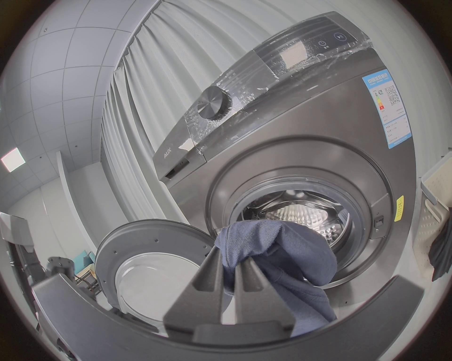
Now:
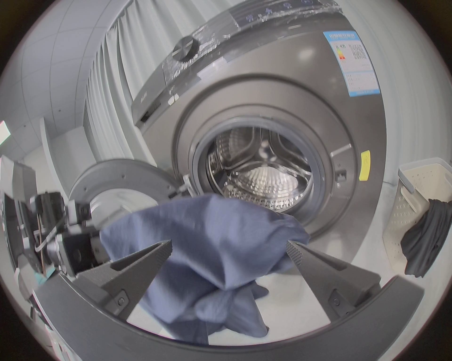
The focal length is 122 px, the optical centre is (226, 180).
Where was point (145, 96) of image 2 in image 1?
[169, 152]
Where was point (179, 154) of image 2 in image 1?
[213, 212]
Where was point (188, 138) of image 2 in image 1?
[223, 198]
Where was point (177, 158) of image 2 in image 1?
[210, 215]
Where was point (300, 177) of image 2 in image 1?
[328, 208]
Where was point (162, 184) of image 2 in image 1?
[198, 245]
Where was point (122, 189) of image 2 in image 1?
[156, 251]
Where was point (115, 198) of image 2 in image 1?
[150, 261]
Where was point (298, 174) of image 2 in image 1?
[326, 206]
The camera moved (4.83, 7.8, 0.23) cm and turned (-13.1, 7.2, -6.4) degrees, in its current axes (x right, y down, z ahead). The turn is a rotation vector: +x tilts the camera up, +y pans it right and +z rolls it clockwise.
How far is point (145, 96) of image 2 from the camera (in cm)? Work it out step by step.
In image 1: (169, 152)
Lens distortion: too large to triangulate
Depth: about 25.5 cm
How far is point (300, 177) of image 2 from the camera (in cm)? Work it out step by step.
In image 1: (328, 208)
Lens distortion: too large to triangulate
Depth: about 49.2 cm
